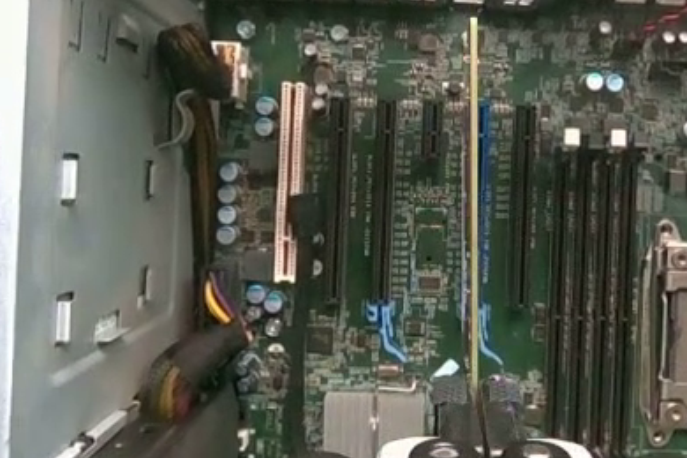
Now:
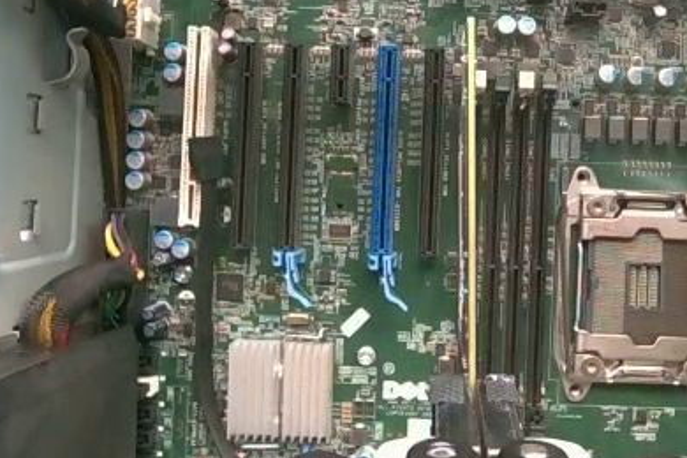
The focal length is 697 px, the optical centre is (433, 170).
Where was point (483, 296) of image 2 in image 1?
[570, 346]
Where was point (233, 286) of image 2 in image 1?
[323, 339]
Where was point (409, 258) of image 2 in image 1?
[497, 309]
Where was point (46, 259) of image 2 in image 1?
[155, 323]
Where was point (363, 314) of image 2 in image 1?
[452, 365]
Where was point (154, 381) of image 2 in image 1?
[244, 434]
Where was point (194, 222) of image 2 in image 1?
[290, 278]
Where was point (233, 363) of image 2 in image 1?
[327, 417]
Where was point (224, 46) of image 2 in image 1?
[318, 102]
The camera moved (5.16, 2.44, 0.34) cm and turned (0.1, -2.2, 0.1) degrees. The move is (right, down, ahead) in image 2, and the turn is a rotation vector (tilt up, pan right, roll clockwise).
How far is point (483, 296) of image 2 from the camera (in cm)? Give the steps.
Same point in image 1: (570, 346)
Lens distortion: small
With the camera's turn undone = (570, 346) rotated by (-0.1, 2.2, -0.1) degrees = (598, 349)
Disparity in x = 598 - 483 = 115 px
Pixels from centre = 598 - 433 = 165 px
Depth = (focal length * move right - pixels from centre * move ahead) / disparity = (697 * 5.16 - 165 * 0.34) / 115 = (3596.52 - 56.1) / 115 = 3540.42 / 115 = 30.8 cm
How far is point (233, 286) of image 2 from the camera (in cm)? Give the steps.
Same point in image 1: (323, 339)
Lens distortion: small
With the camera's turn undone = (323, 339) rotated by (-0.1, 2.2, -0.1) degrees = (351, 340)
Disparity in x = 351 - 233 = 118 px
Pixels from centre = 351 - 433 = -82 px
Depth = (focal length * move right - pixels from centre * move ahead) / disparity = (697 * 5.16 - (-82) * 0.34) / 118 = (3596.52 - (-27.88)) / 118 = 3624.4 / 118 = 30.7 cm
